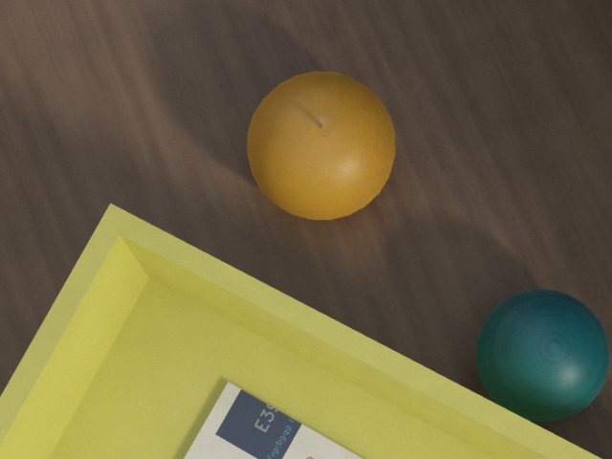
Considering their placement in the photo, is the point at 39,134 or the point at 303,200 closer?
the point at 303,200

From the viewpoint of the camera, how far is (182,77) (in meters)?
0.743

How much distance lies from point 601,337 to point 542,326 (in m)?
0.033

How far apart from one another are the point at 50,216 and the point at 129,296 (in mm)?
72

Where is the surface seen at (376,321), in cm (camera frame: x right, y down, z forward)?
(3.7, 4.9, 71.6)

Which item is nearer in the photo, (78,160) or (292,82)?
(292,82)

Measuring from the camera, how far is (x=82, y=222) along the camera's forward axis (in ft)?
2.385

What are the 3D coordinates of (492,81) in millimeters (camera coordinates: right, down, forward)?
(103, -82, 743)

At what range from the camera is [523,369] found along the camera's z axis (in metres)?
0.649

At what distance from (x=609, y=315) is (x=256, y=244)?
19.2 centimetres

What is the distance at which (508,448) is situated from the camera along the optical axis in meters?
0.625

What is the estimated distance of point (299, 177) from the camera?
0.667 m

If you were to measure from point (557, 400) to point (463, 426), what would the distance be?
0.054 m

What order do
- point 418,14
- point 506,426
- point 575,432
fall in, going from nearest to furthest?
point 506,426, point 575,432, point 418,14

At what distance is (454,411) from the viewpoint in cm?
59.5

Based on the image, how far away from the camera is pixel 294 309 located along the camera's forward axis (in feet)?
1.955

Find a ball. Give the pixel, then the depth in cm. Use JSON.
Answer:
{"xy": [542, 355], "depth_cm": 64.6}

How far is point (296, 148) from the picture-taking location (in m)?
0.664
